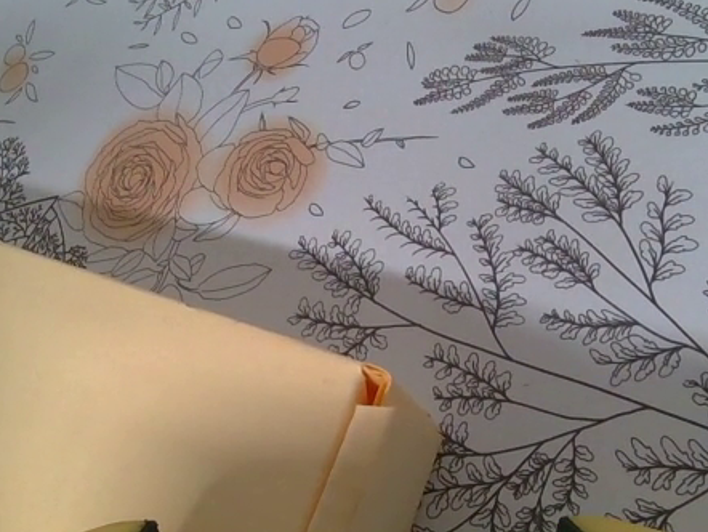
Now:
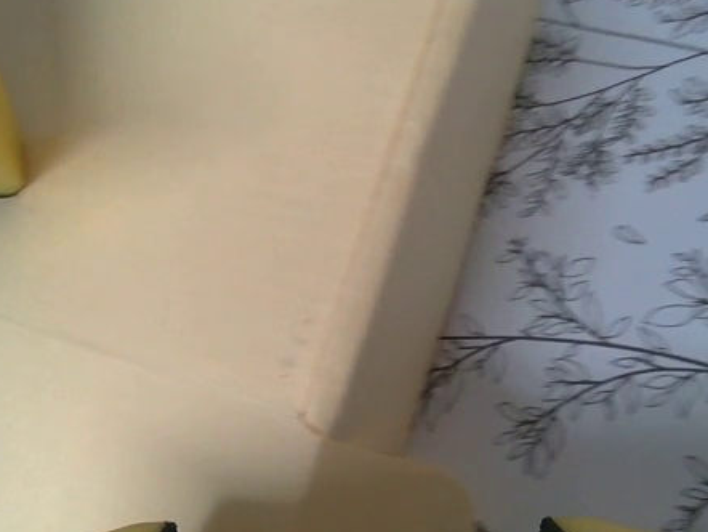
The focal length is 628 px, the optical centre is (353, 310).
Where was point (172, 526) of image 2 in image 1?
on the gripper
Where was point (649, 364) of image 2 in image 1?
out of view
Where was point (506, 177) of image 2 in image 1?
out of view
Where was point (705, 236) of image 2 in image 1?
out of view
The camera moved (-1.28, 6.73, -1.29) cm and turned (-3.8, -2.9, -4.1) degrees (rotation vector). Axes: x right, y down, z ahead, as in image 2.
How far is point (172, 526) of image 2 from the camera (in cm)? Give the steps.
Same point in image 1: it moves with the camera, so can't triangulate
Estimated depth ~ 8.8 cm
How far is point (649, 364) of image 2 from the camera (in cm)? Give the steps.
Same point in image 1: out of view, so can't triangulate
Estimated depth ~ 11.5 cm
